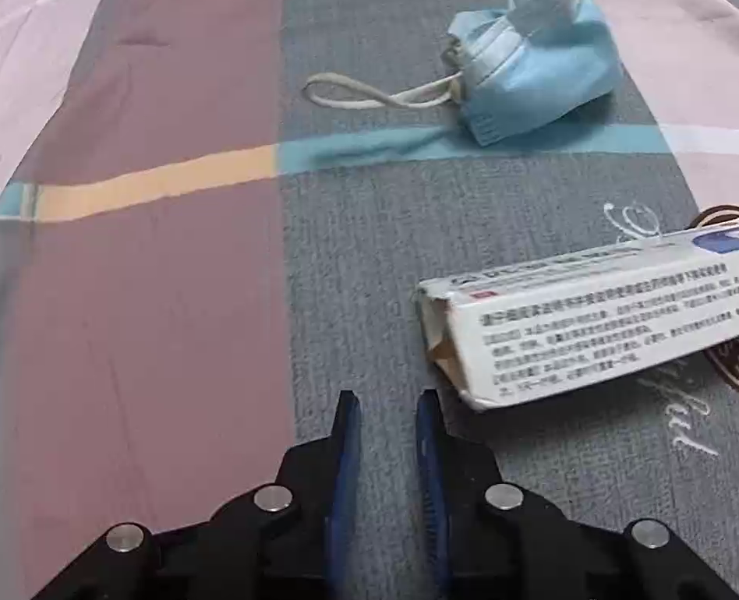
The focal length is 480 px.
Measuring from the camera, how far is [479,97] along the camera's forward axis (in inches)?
5.68

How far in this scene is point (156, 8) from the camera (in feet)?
0.657

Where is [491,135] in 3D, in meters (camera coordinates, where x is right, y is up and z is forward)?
(0.042, 0.057, 0.157)

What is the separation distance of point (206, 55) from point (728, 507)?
26.5cm

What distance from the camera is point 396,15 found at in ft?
0.619

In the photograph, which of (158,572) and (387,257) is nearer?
(158,572)

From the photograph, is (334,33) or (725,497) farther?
(334,33)

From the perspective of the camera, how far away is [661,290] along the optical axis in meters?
0.112

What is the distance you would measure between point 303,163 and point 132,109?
0.085 m

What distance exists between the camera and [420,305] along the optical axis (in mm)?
136

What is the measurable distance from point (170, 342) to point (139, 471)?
0.132 feet

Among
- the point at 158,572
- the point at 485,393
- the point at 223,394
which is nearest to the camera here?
the point at 158,572

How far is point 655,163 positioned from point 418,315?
0.114m

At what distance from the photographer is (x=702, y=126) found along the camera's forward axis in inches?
6.51

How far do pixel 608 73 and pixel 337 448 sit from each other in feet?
0.500

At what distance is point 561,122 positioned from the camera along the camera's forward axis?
0.164 metres

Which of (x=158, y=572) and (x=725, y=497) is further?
(x=725, y=497)

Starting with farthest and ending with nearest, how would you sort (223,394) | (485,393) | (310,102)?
(310,102)
(223,394)
(485,393)

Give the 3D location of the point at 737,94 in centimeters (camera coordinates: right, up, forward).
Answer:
(18.6, 10.3, 17.4)

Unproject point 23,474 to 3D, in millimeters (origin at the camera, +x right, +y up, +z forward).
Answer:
(-115, -59, 121)

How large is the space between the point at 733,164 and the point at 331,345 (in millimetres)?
184

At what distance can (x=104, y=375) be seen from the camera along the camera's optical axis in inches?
5.25

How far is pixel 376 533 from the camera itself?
0.117 meters
